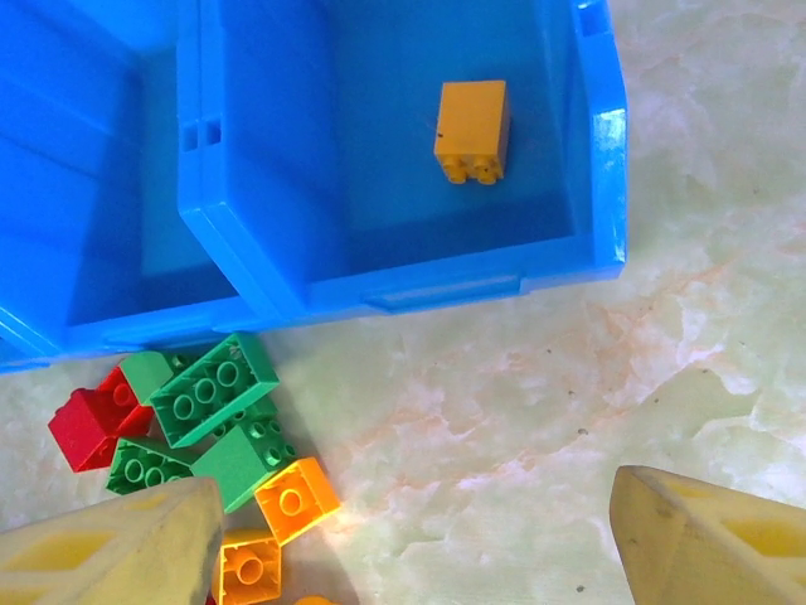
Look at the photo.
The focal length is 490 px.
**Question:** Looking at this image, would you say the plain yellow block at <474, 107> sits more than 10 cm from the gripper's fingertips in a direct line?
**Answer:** yes

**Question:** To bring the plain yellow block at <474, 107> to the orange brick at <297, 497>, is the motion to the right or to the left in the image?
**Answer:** left

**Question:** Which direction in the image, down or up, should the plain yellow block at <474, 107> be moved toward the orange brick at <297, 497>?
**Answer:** down

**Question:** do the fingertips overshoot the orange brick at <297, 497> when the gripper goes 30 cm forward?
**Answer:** yes

